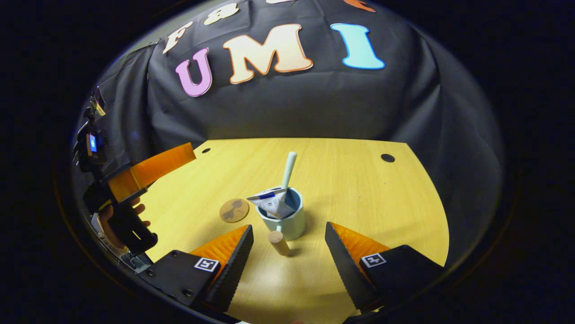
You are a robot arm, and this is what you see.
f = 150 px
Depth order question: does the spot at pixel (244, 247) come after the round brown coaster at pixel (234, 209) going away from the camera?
Nope
